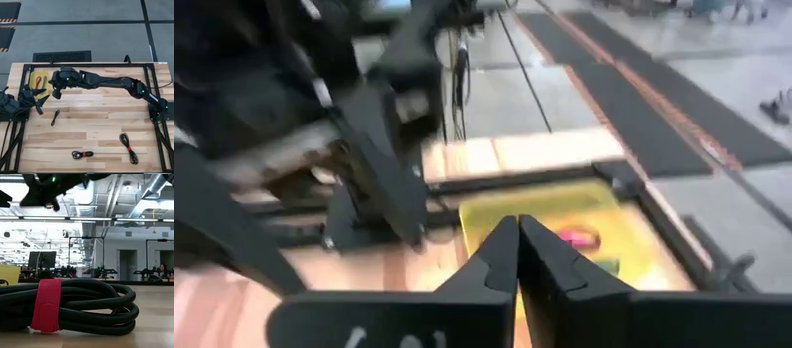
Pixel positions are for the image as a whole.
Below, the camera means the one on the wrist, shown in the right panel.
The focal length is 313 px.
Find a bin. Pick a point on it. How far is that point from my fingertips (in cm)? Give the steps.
Where the fingertips would meet: at (517, 228), depth ≈ 10.9 cm
Bin: at (561, 209), depth ≈ 41.2 cm
Ahead = object depth − fingertip depth = 41.2 − 10.9 = 30.3 cm
Right of the fingertips ≈ 8.8 cm
Down from the fingertips ≈ 2.6 cm
Straight-line distance = √(ahead² + right² + down²) = √(30.3² + 8.8² + 2.6²) = 31.7 cm
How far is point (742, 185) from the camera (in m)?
1.522
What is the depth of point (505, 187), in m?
0.447
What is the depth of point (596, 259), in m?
0.372
